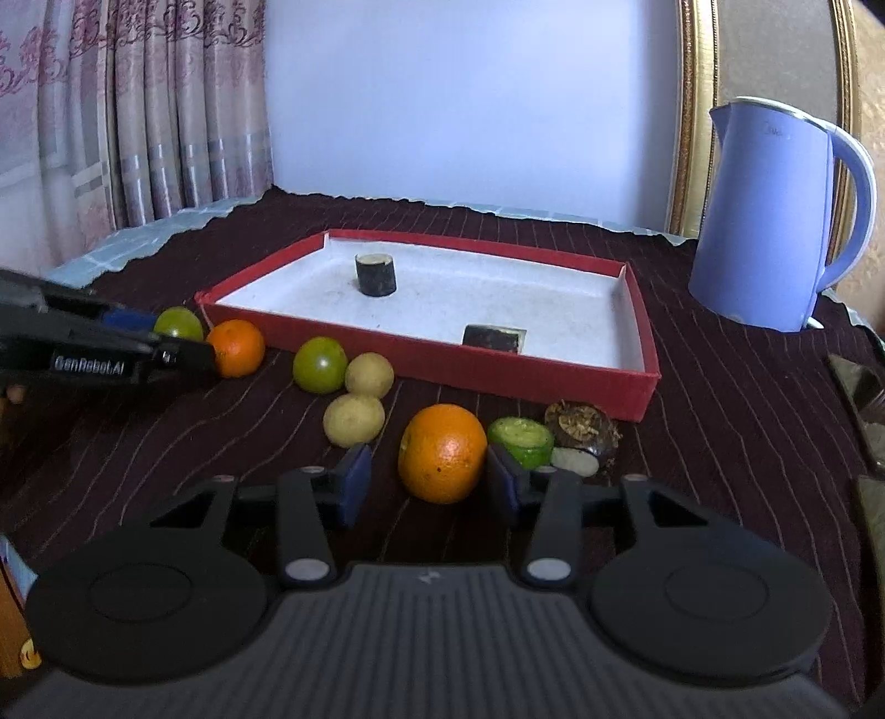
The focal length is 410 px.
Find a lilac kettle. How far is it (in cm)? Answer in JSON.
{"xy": [760, 270], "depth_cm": 29.1}
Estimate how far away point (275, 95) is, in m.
1.086
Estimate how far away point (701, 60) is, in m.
0.484
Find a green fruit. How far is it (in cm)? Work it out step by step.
Location: (321, 360)
Edge pixels: (314, 393), (325, 337)
Apparent size = √((325 - 314)² + (393 - 337)²) = 57 px
Real size ≈ 3.3 cm
Distance from the camera = focal length · real size / apparent size = 410 · 3.3 / 57 = 23.7 cm
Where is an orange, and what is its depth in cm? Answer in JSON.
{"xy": [441, 463], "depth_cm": 13.4}
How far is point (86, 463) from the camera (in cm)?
16.7
